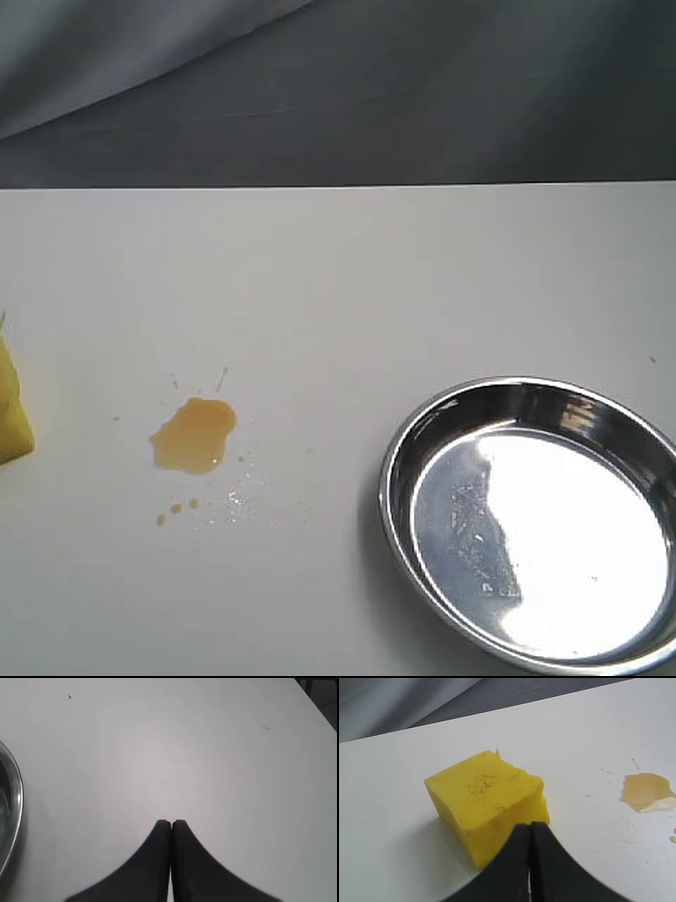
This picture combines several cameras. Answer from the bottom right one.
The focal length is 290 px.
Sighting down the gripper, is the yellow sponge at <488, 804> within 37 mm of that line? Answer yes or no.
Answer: no
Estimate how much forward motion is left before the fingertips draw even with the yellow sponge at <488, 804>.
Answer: 0.178 m
